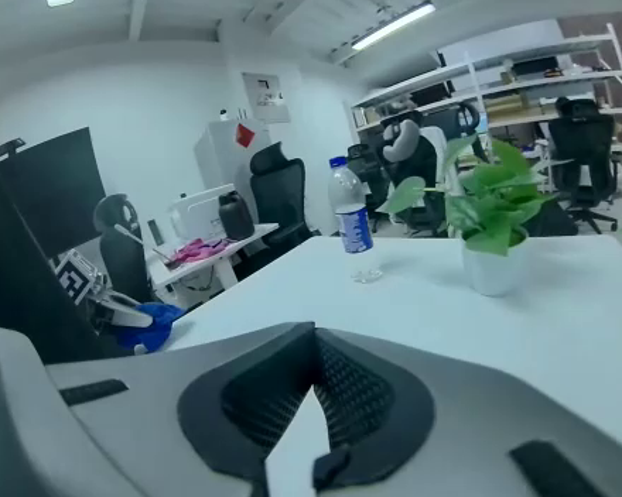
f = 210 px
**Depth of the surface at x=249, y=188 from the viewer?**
158 centimeters

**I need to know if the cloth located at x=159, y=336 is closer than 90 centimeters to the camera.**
Yes

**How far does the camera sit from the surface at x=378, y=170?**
240 centimeters

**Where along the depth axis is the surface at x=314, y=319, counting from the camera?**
35 centimeters

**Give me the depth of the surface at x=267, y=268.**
60 centimeters

